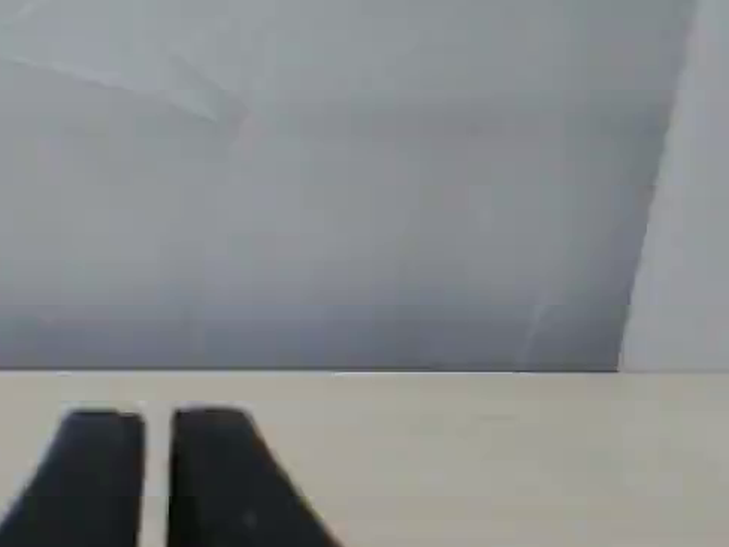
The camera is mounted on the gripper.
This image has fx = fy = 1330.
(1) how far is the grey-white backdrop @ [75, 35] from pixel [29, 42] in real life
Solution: About 2.5 cm
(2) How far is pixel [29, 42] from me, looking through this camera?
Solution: About 67.5 cm
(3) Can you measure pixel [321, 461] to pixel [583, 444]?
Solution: About 13.0 cm
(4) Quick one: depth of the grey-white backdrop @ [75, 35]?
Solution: About 67.9 cm
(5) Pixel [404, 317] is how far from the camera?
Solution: About 76.6 cm
